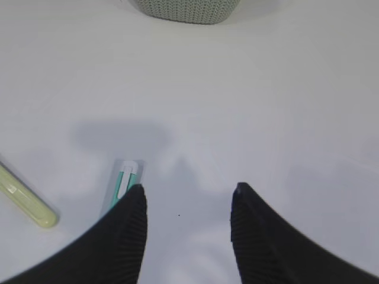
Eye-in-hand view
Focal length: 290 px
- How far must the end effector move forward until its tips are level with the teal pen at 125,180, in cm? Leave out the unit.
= 12.5
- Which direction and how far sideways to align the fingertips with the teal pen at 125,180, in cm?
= left 5.5
